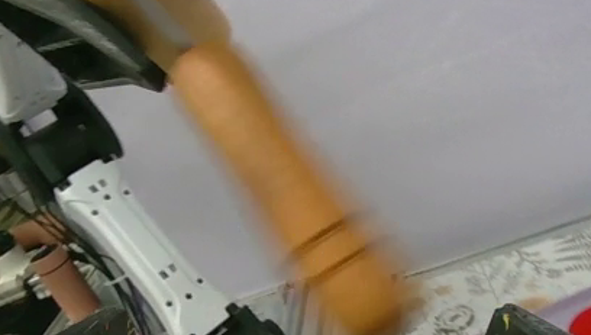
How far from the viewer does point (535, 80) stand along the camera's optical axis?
754mm

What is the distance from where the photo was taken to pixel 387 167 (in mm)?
816

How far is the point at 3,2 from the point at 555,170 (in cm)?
70.3

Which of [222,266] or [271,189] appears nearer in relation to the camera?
[271,189]

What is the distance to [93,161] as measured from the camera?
0.58 meters

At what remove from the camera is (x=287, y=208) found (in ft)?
0.58

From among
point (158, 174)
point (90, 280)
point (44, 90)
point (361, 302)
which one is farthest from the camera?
point (90, 280)

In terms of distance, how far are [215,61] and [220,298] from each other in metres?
0.39

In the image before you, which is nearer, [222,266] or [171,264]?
[171,264]

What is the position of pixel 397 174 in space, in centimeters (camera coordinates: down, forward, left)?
(1.1, 81.8, -13.3)

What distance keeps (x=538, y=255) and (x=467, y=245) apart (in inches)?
5.98

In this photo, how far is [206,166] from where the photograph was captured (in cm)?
83.8

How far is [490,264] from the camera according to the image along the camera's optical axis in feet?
2.38

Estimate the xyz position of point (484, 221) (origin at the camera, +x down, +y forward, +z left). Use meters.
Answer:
(0.073, 0.830, -0.253)

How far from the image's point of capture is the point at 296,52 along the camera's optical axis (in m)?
0.77

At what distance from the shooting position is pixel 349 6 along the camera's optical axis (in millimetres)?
745

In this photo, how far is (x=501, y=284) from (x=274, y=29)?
1.295ft

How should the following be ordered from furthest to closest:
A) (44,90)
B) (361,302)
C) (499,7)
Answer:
(499,7), (44,90), (361,302)

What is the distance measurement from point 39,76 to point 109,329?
455mm

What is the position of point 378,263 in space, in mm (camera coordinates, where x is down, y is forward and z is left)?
(27, 171, -23)

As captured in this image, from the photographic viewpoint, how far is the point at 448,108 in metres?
0.78

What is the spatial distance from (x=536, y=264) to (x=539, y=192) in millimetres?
151
